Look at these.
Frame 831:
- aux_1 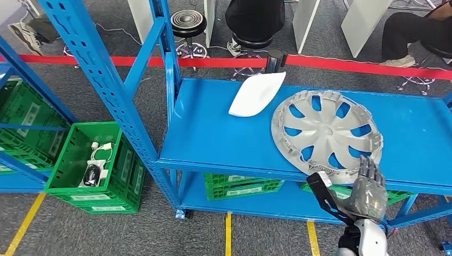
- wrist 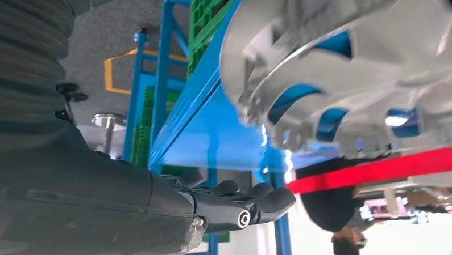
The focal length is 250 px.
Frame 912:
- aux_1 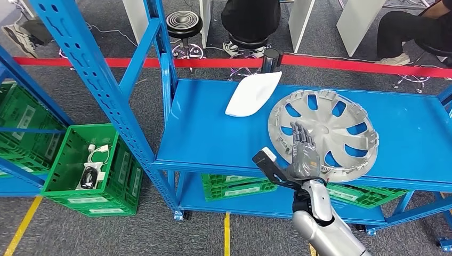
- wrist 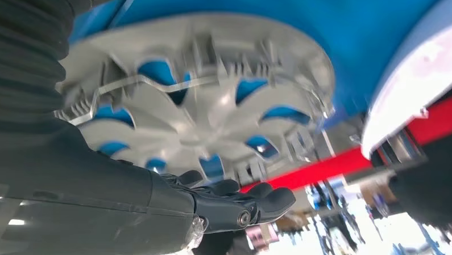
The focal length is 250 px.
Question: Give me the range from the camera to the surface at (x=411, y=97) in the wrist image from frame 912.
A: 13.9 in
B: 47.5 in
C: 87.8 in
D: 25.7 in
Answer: A

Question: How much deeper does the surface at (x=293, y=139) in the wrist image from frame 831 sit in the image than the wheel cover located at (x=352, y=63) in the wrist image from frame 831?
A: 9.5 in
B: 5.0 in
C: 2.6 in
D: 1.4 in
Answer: B

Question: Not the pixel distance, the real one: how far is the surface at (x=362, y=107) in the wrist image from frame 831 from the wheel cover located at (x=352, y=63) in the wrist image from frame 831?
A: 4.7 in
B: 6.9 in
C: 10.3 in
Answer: A

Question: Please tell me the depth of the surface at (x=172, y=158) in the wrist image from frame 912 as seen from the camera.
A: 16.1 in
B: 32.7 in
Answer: A

